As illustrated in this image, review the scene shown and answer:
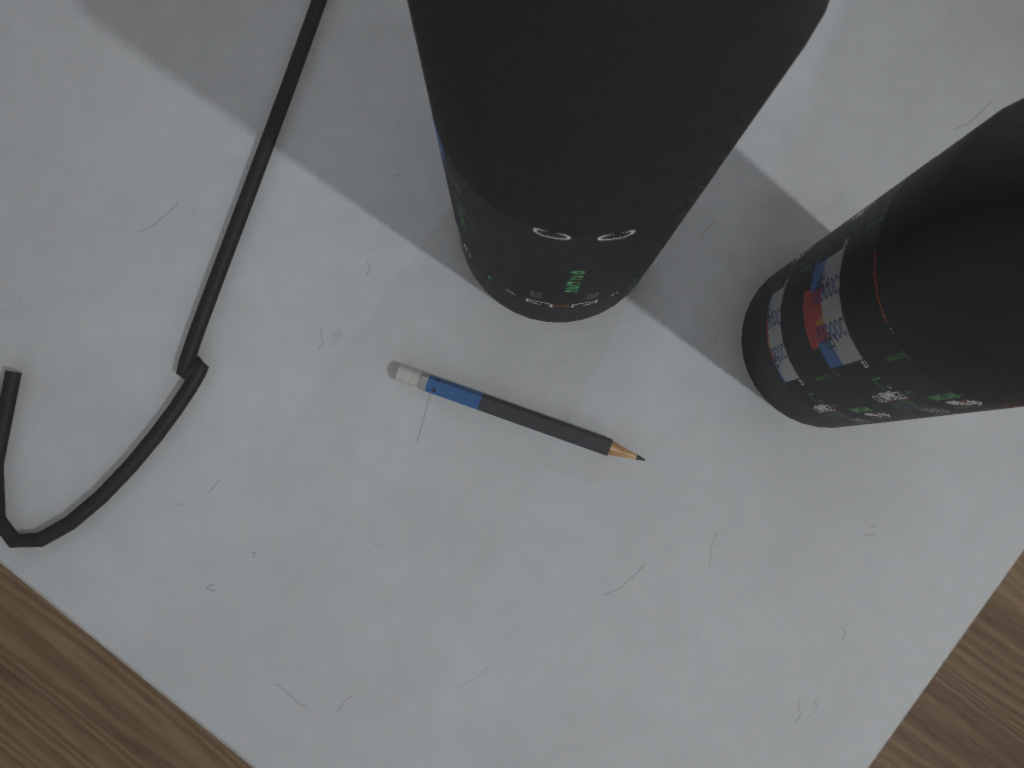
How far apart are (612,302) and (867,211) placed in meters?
0.13

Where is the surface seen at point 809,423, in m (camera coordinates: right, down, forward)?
(0.128, 0.017, 0.399)

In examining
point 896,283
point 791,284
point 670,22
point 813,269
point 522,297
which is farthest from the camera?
point 522,297

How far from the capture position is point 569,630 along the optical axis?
39.7 centimetres

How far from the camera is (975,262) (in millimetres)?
213

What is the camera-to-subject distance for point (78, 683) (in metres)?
0.98

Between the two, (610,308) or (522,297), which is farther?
(610,308)

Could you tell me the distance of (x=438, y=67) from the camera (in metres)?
0.19

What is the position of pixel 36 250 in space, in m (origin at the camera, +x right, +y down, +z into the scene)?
(-0.210, -0.059, 0.411)

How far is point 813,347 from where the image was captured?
1.047 feet

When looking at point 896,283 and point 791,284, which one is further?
point 791,284

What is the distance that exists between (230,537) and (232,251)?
0.12 meters

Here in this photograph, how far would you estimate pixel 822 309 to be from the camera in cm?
30.3

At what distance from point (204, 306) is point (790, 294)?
24.3 cm

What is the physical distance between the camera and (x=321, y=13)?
1.367ft

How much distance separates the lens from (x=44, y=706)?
97.9cm

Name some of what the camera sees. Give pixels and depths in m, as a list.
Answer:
- pencil (512, 412): 0.398 m

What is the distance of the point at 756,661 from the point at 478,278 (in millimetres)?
202
